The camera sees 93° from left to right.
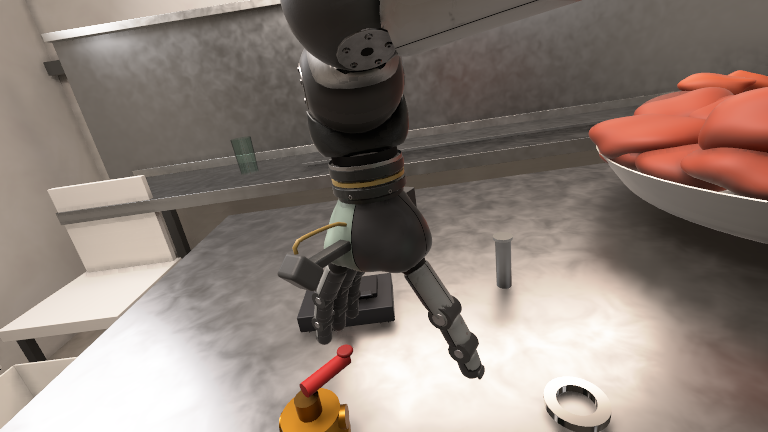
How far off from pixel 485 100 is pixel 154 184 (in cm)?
190.8

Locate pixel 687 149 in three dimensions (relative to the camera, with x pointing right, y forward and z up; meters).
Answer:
(0.555, 0.675, 0.122)

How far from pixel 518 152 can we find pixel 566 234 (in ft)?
2.942

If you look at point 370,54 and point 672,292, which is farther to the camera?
point 672,292

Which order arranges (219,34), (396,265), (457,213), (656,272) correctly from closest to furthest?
(396,265) → (656,272) → (457,213) → (219,34)

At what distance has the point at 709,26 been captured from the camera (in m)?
2.016

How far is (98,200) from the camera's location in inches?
66.53

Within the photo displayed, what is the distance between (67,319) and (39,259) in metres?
1.063

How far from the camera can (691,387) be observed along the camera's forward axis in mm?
422

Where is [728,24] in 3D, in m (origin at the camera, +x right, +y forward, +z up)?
(1.878, 2.014, 1.044)

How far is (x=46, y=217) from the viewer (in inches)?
87.05

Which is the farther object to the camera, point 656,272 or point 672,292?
point 656,272

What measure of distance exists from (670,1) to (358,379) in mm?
2543

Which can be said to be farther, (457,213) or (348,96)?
(457,213)

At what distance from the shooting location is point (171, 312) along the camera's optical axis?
2.422 feet

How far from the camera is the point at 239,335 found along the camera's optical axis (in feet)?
2.085

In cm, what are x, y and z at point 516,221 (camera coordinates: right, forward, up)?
(32.5, 90.6, -1.3)

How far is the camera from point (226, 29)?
1.995m

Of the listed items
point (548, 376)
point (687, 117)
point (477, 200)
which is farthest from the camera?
point (477, 200)

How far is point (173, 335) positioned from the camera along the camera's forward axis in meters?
0.663

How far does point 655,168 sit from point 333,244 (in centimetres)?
68.0

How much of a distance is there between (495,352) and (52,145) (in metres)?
2.937

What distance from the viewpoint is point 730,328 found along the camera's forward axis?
0.495 meters
